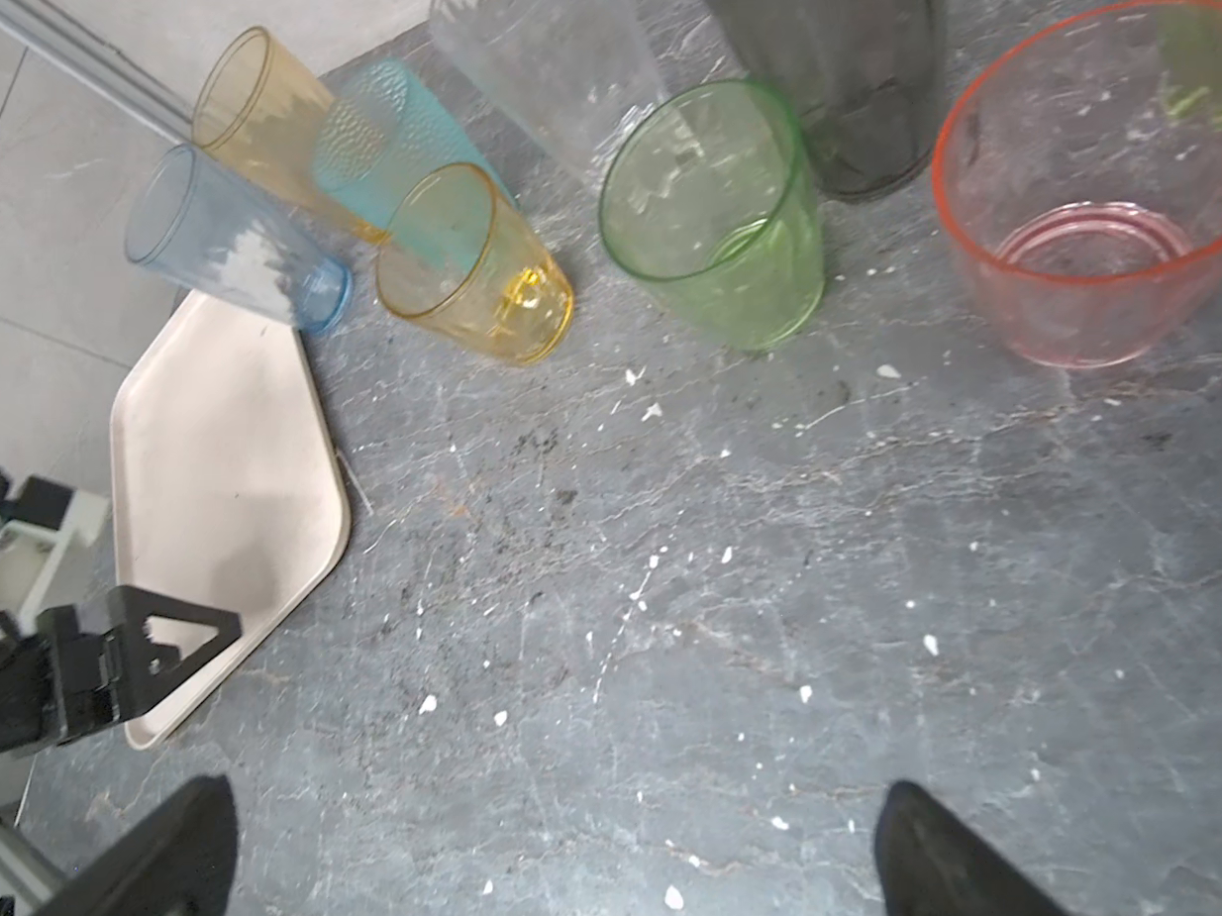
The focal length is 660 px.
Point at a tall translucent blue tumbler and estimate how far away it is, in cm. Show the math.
Pixel: (209, 232)
Edge pixels: (214, 296), (272, 200)
Size in the image = sqrt((272 - 214)^2 + (296 - 200)^2) = 112 px
Physical size ≈ 7.6 cm
Distance from the camera = focal length * physical size / size in the image = 660 * 7.6 / 112 = 44.8 cm
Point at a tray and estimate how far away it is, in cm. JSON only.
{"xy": [229, 487], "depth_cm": 56.0}
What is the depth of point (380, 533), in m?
0.435
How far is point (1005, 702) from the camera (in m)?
0.233
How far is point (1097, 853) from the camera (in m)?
0.210
